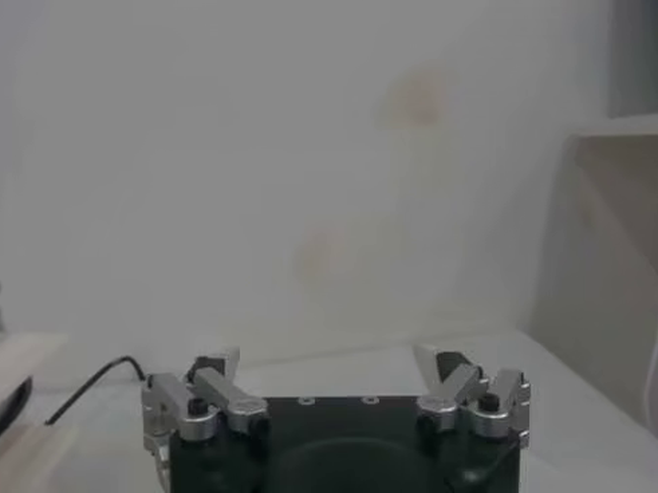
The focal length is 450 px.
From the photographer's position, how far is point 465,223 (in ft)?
1.86

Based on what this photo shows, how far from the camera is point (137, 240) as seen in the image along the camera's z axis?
0.53 metres

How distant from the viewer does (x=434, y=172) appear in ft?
1.80

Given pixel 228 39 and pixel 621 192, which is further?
pixel 621 192

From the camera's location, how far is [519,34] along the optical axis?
523 mm

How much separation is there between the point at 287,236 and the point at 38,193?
0.31m

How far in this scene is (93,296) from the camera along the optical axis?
542mm

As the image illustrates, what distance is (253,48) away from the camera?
0.50 m

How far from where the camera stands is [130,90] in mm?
494

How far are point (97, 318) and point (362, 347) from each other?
0.34 metres

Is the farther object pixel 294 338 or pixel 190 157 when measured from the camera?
pixel 294 338

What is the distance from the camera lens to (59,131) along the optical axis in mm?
501

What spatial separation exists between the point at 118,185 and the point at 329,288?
284mm

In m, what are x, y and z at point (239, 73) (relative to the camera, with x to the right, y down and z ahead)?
(-0.102, -0.196, 0.500)

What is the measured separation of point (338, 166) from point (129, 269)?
0.939 feet

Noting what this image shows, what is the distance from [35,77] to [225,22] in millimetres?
226

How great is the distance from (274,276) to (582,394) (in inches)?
13.95

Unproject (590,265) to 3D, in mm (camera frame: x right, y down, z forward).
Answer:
(342, 26, 596)

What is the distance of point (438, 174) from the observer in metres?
0.55

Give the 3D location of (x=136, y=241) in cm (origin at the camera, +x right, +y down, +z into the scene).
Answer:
(-23.6, -0.6, 53.1)
